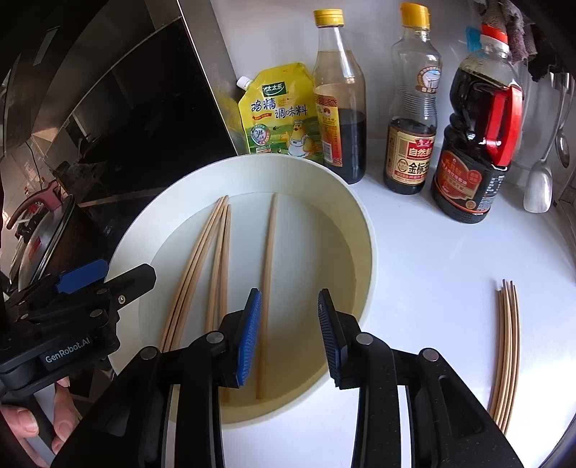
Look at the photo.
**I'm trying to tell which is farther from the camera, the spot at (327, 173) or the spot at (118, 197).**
The spot at (118, 197).

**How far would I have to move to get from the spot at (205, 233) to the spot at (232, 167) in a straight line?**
93 mm.

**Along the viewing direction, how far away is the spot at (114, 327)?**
79 mm.

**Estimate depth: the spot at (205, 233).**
268 mm.

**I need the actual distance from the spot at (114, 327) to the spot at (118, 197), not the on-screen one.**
586 mm.

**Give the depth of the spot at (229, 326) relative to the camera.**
89 mm.

